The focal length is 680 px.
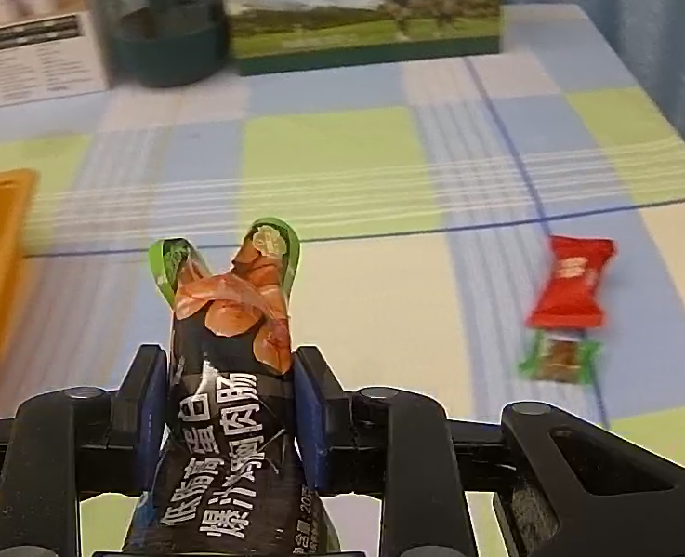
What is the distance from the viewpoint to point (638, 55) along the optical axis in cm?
82.9

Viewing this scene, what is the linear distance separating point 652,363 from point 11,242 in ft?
1.32

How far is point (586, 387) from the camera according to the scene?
0.38 meters

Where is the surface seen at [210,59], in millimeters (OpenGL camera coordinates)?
(-131, 221, -675)

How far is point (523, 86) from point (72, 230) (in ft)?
1.39

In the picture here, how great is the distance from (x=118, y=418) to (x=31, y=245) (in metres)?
0.46

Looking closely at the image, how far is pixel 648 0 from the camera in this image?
2.550 feet

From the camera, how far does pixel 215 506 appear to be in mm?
106

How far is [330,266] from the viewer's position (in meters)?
0.47

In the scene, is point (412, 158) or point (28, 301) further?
point (412, 158)

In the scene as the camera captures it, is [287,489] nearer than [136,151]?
Yes

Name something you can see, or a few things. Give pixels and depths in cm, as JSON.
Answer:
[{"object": "red wrapper", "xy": [569, 284], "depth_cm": 41.0}, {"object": "small green sweet", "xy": [559, 357], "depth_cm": 38.5}, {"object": "sausage pack", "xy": [231, 372], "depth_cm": 13.0}]

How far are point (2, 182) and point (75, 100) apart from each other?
25.0 centimetres

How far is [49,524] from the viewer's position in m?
0.06

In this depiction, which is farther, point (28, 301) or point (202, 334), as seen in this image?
point (28, 301)

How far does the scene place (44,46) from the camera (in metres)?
0.65

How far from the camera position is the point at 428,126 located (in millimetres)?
588

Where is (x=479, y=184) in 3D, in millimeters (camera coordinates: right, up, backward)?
(105, 69, -524)
